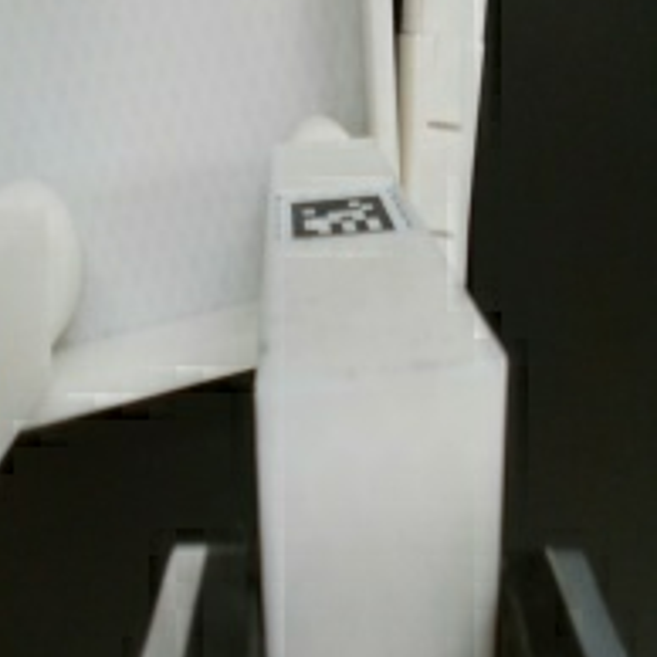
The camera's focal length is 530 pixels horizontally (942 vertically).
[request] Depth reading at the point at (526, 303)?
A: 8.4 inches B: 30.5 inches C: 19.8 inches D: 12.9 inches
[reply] A
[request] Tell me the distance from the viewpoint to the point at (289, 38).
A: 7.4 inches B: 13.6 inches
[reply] A
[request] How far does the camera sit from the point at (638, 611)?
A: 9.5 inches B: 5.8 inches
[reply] A
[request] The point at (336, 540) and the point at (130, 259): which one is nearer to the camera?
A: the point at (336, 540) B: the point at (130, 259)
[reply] A
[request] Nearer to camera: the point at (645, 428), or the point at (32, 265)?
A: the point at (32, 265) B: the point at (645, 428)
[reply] A
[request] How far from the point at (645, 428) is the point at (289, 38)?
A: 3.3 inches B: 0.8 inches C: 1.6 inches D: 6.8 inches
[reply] D
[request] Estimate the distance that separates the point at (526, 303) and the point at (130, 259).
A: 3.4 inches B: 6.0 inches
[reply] B
